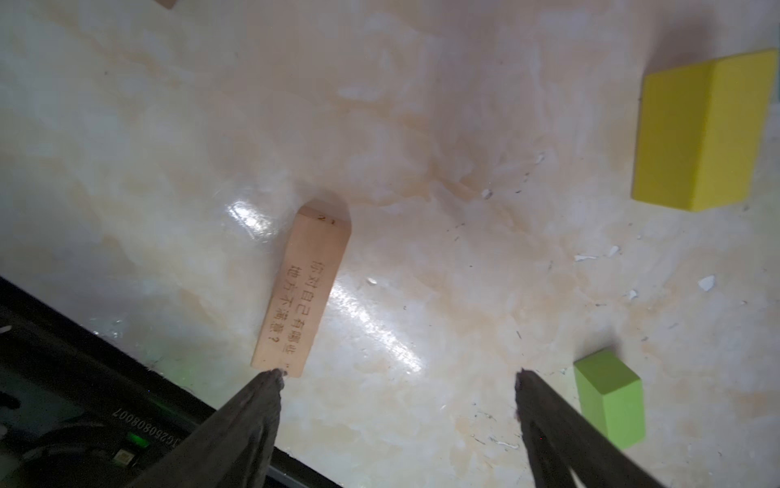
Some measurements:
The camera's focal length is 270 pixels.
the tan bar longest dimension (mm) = 82
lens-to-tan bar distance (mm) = 123
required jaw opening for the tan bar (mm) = 24
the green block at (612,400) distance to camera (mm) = 154
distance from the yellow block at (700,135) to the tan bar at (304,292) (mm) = 180
